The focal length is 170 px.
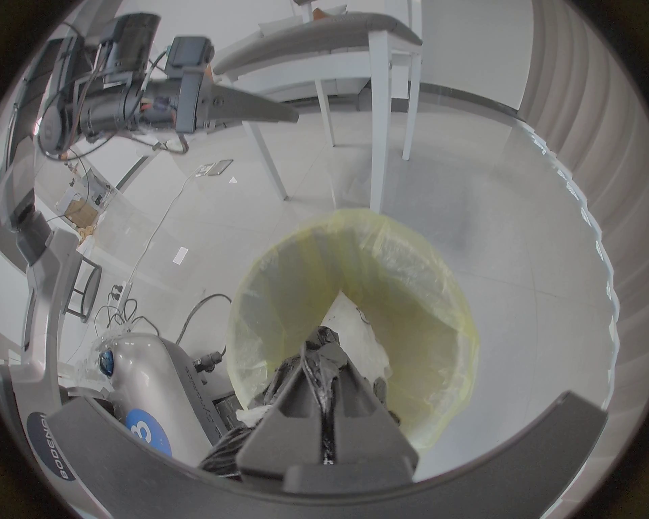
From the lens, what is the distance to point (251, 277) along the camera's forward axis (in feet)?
0.574

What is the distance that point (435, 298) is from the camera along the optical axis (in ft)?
0.498

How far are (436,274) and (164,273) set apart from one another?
33.17 inches

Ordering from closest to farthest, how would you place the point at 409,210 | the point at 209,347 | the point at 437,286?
the point at 437,286 → the point at 209,347 → the point at 409,210

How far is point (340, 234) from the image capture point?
0.611 feet

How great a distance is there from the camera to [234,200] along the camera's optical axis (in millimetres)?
647

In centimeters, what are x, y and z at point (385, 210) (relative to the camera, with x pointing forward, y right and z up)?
(48.8, 18.1, 14.6)

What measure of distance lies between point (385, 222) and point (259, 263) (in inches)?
5.49

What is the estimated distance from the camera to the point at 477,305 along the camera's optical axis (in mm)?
318

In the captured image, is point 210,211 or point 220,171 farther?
point 220,171

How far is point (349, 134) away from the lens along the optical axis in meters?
0.753

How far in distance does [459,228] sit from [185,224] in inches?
40.79

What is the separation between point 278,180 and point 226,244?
0.892 ft

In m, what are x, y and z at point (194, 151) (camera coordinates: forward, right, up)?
(1.172, -1.150, 0.965)

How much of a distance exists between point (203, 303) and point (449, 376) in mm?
574

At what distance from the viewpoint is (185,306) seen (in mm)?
460

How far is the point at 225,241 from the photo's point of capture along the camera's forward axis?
54.6 centimetres

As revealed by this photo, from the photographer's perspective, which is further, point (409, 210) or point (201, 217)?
point (201, 217)

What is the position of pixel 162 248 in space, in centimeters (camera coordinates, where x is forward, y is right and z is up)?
(62.1, -73.9, 5.3)

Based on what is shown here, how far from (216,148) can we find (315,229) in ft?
4.494

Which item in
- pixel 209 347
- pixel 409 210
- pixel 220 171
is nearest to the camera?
pixel 209 347

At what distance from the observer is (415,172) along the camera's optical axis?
0.549 m

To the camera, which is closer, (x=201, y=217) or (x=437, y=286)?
(x=437, y=286)
